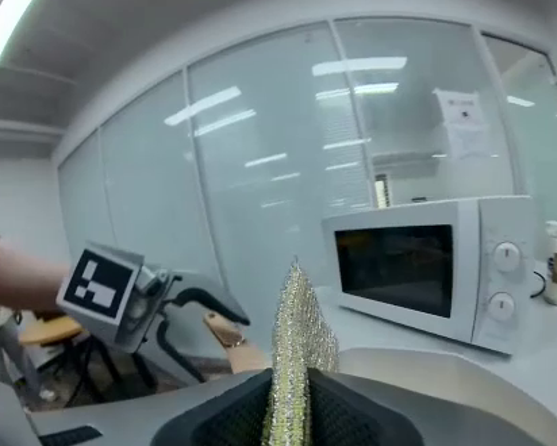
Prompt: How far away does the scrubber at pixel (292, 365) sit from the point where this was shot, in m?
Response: about 0.083 m

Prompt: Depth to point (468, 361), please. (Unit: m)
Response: about 0.140 m

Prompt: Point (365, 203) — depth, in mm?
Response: about 1203 mm

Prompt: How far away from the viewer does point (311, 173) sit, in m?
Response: about 1.273 m

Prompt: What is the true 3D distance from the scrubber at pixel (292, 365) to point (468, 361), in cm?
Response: about 22.8 cm

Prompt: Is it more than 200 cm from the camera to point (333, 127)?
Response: no

